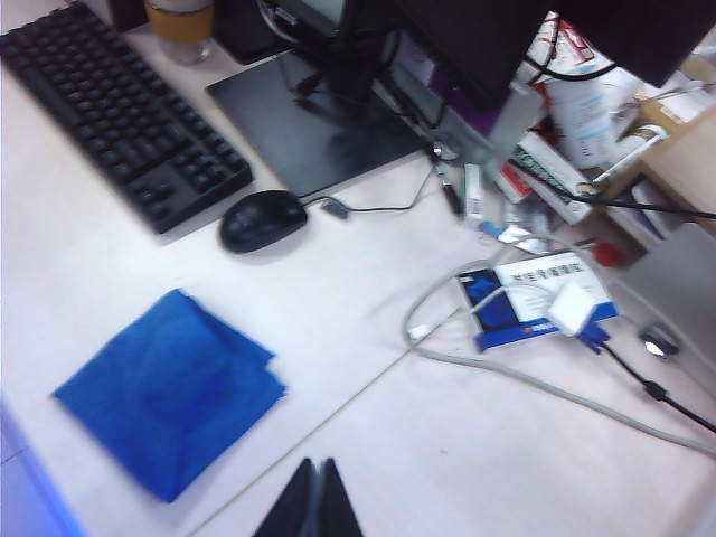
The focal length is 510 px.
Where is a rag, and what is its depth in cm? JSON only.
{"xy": [169, 393], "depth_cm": 44.9}
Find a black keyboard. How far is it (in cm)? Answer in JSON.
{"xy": [124, 111], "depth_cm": 62.3}
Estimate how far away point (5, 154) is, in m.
0.601
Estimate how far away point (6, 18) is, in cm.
71.7
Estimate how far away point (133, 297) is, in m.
0.543
